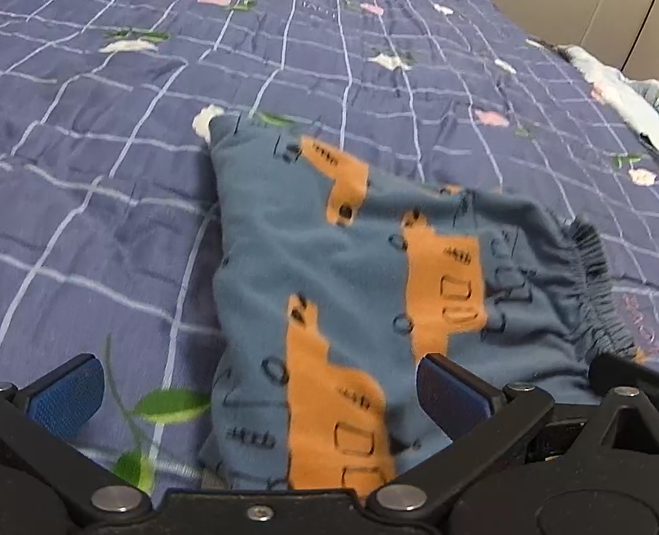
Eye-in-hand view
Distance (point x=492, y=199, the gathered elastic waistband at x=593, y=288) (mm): 72
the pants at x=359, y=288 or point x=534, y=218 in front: pants at x=359, y=288
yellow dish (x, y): yellow dish not found
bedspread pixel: x=8, y=158
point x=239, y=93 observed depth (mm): 353
